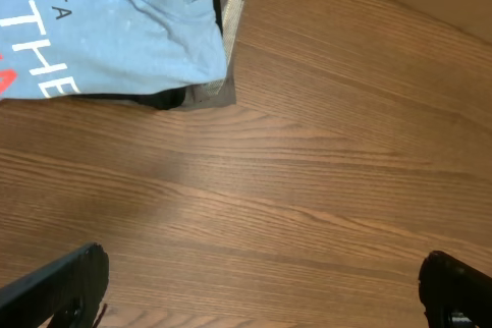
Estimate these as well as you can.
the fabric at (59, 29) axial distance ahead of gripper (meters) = 0.242
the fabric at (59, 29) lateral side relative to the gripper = left
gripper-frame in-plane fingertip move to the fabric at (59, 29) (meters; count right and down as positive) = -0.187, -0.036
